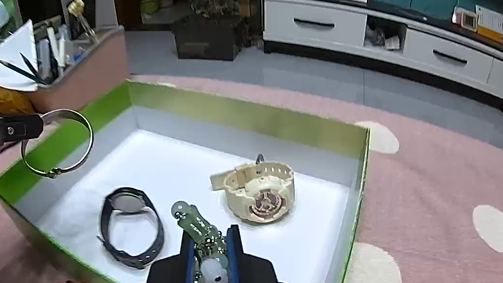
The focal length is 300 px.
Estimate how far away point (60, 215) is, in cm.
27.3
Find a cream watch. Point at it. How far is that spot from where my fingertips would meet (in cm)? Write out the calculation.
Where the fingertips would meet: pixel (215, 241), depth ≈ 12.9 cm
Cream watch: pixel (258, 191), depth ≈ 23.5 cm
Ahead = object depth - fingertip depth = 23.5 - 12.9 = 10.6 cm
Right of the fingertips ≈ 3.5 cm
Down from the fingertips ≈ -1.1 cm
Distance = √(ahead² + right² + down²) = √(10.6² + 3.5² + (-1.1)²) = 11.2 cm
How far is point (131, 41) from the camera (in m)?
2.25
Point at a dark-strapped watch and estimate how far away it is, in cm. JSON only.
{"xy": [126, 199], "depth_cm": 25.7}
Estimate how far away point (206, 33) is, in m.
1.63
